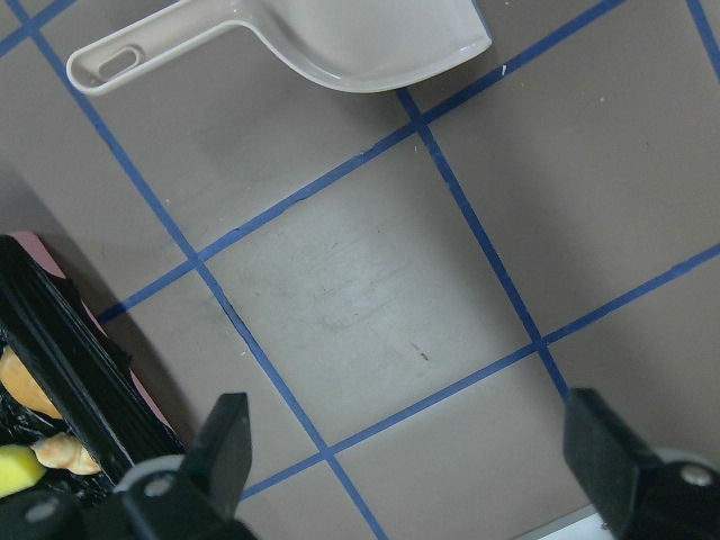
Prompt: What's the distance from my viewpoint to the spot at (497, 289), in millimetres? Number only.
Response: 491

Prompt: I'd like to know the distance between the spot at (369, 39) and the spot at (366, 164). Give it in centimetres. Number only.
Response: 10.2

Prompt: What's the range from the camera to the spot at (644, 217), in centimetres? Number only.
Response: 47.2

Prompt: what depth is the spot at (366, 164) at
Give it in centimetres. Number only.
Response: 46.3

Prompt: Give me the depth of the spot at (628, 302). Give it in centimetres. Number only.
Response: 49.2

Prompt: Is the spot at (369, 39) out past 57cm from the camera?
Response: no

